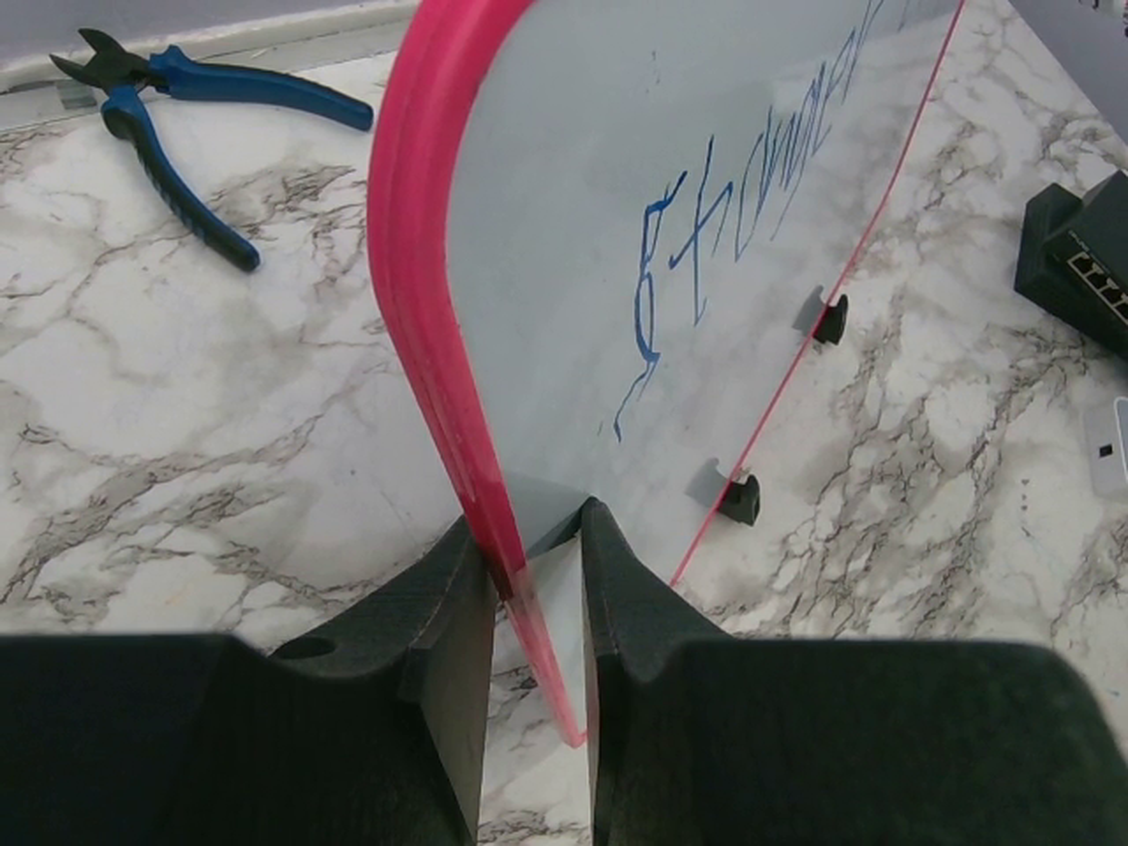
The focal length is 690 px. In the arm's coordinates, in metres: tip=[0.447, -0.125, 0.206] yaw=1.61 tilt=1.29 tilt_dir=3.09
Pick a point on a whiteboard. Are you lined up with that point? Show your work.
Whiteboard: at (647, 177)
Where the gripper would land if lowered vertically: (538, 518)
Error right in the picture ≈ -0.001 m
Error up in the picture ≈ 0.031 m
Picture right, in the arm's axes = (cos(yaw), sin(yaw)) = (cos(1.61), sin(1.61)) = (-0.039, 0.999)
Picture up, in the arm's axes = (-sin(yaw), cos(yaw)) = (-0.999, -0.039)
Move = error right × picture right + error up × picture up = -0.001 × (-0.039, 0.999) + 0.031 × (-0.999, -0.039) = (-0.031, -0.002) m
Target = tip + move = (0.447, -0.125) + (-0.031, -0.002) = (0.416, -0.127) m
Distance to move = √((-0.031)² + (-0.002)²) = 0.031 m
Lined up (within 0.02 m)? 0.031 ≥ 0.02, so no
